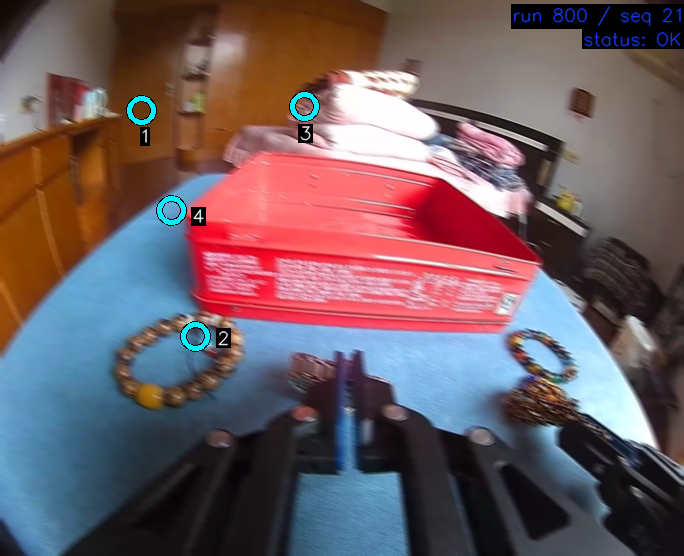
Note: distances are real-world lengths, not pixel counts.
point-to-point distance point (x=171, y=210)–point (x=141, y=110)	3670 mm.
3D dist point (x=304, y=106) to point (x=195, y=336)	1400 mm.
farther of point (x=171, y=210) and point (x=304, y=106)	Point (x=304, y=106).
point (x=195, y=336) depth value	151 mm.
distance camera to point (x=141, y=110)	2287 mm.
